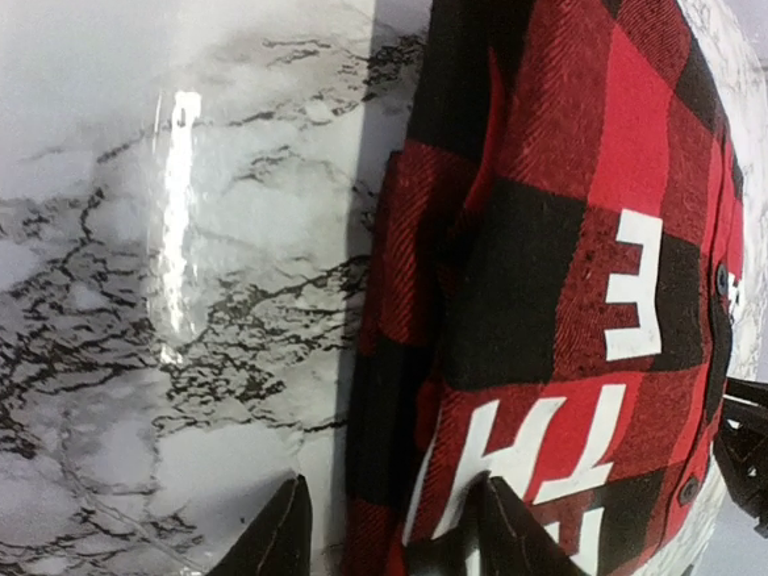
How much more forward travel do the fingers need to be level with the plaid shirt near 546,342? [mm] 9 millimetres
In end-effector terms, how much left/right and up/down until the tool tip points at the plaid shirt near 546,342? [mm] right by 31 millimetres; up by 38 millimetres
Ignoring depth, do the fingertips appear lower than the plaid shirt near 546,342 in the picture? yes
